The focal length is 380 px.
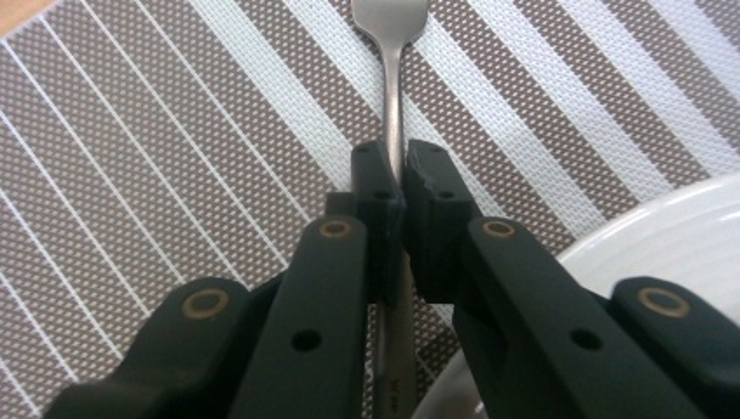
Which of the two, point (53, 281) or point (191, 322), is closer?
point (191, 322)

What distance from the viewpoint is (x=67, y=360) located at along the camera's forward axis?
9.9 cm

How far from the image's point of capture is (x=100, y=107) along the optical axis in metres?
0.106

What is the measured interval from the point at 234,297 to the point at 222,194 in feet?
0.164

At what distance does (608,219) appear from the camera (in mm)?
108

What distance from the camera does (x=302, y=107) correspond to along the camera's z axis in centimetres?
10.8

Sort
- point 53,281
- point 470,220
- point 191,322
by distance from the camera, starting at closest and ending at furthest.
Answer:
point 191,322 < point 470,220 < point 53,281

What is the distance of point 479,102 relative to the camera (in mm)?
111

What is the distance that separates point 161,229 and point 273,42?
0.062 metres

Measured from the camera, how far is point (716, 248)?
81 mm

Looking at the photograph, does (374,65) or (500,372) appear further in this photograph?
(374,65)

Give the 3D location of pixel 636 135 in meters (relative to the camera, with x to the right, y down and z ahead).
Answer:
(0.080, -0.022, 0.111)

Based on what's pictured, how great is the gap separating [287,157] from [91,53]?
0.211 ft

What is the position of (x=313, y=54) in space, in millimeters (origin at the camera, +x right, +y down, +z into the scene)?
(-16, -45, 110)

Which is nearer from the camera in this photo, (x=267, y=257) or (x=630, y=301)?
(x=630, y=301)

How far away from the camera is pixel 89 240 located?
0.336 ft

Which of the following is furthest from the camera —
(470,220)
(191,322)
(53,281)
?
(53,281)

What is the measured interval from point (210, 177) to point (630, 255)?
103 millimetres

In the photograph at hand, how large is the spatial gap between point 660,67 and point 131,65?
157 mm

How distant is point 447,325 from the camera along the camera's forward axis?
10.3cm

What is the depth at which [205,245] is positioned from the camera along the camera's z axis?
10.3 centimetres

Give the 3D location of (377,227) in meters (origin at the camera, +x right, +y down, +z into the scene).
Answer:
(0.002, 0.004, 0.082)

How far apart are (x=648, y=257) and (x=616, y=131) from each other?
0.049m
